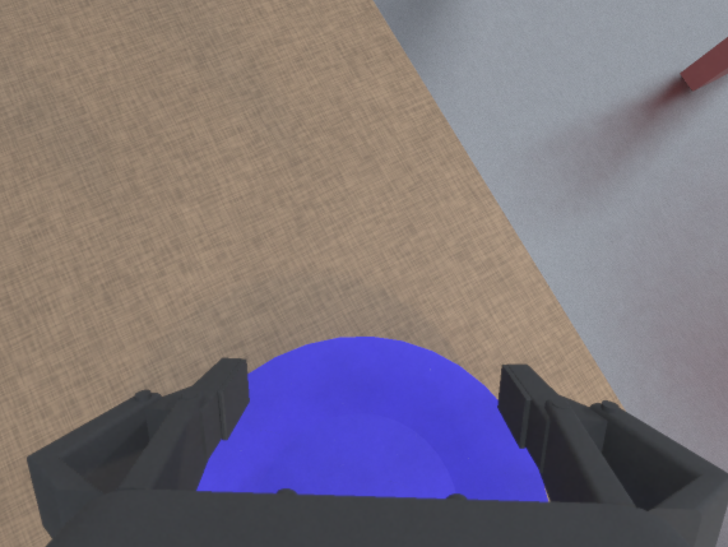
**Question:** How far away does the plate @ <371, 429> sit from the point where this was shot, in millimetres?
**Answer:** Approx. 208 millimetres.

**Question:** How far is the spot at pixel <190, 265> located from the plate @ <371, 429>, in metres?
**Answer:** Approx. 0.143 metres.

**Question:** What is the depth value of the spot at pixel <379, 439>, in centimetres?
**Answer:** Approx. 20.8 centimetres.

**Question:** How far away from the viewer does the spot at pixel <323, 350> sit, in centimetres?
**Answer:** Approx. 19.6 centimetres.

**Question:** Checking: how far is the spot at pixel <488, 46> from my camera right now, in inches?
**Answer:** Approx. 44.3 inches.

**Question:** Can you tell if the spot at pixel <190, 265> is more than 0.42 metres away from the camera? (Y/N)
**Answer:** N.

